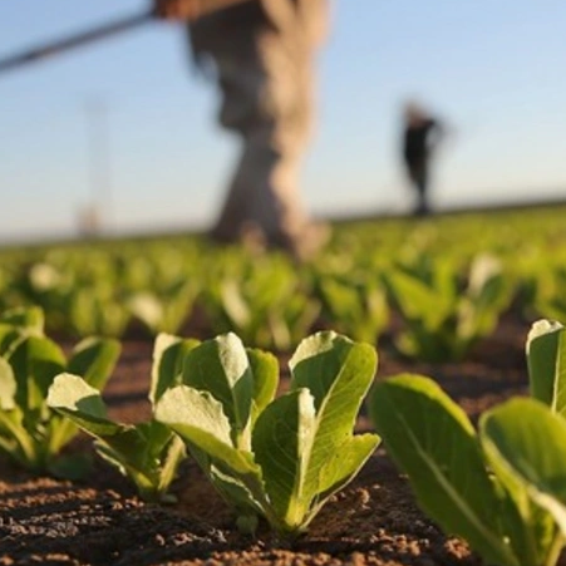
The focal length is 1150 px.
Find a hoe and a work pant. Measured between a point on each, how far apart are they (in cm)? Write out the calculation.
Hoe: pixel (134, 21), depth ≈ 353.6 cm
Work pant: pixel (266, 117), depth ≈ 374.5 cm
Difference in the image plane ≈ 46.2 cm
Depth difference = 374.5 − 353.6 = 20.9 cm
Total distance = √(difference in the image plane² + depth difference²) = √(46.2² + 20.9²) = 50.7 cm
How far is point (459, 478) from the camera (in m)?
1.187
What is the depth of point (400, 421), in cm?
118.4
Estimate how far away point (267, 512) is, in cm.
128.2
